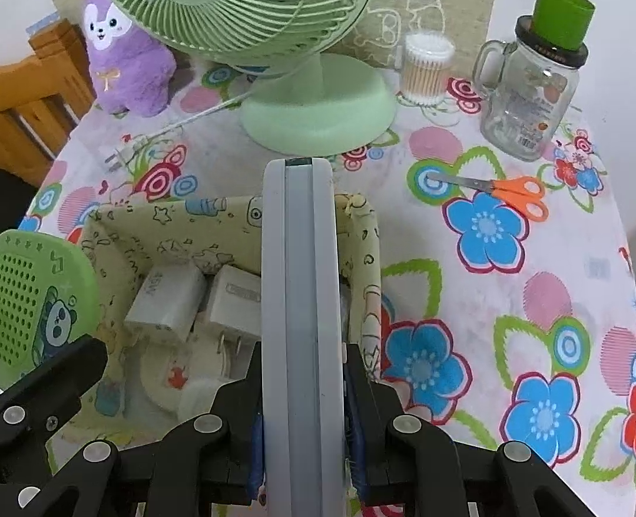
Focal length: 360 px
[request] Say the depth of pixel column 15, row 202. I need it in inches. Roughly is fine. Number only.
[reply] 26
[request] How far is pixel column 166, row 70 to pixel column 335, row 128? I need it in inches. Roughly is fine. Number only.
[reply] 9
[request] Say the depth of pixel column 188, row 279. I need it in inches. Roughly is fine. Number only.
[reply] 10
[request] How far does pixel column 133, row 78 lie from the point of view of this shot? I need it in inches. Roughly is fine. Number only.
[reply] 14
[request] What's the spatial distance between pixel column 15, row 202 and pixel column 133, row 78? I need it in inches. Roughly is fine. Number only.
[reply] 24
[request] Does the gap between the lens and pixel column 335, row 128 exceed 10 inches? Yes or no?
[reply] Yes.
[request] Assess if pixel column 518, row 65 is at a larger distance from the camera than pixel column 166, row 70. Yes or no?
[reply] No.
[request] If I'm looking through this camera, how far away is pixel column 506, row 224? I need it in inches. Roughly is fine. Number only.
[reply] 12
